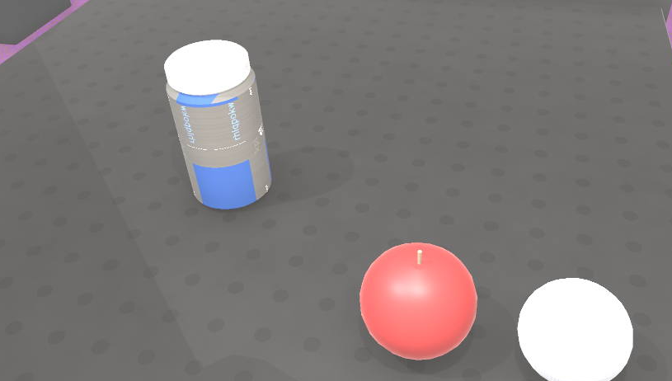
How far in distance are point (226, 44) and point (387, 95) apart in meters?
0.23

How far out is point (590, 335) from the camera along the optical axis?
348 mm

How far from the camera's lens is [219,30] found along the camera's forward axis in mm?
816

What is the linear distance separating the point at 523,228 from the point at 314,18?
45.8 centimetres

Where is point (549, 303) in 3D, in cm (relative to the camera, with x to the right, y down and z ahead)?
(12.7, 6.7, 36.5)

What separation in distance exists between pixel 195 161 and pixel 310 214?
0.10 metres

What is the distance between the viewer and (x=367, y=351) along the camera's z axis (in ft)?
1.38

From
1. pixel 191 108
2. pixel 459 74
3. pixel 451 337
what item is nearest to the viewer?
pixel 451 337

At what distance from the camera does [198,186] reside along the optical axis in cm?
52.7

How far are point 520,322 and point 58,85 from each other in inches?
23.45

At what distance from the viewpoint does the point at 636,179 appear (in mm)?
539

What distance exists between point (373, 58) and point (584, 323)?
459 millimetres

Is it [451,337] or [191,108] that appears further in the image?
[191,108]

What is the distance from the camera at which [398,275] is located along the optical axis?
1.245 feet

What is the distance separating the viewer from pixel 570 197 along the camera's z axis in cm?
52.6

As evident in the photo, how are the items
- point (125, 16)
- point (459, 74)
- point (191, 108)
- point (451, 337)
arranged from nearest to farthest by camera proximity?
1. point (451, 337)
2. point (191, 108)
3. point (459, 74)
4. point (125, 16)

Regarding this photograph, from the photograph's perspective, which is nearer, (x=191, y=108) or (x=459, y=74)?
(x=191, y=108)

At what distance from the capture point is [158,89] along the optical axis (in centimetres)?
70.7

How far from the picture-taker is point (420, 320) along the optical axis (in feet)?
1.21

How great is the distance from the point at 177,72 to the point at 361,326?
0.23 m

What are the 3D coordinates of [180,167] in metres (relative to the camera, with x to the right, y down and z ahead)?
(-0.149, -0.022, 0.591)

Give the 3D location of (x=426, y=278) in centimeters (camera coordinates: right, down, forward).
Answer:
(5.5, 5.3, 37.5)
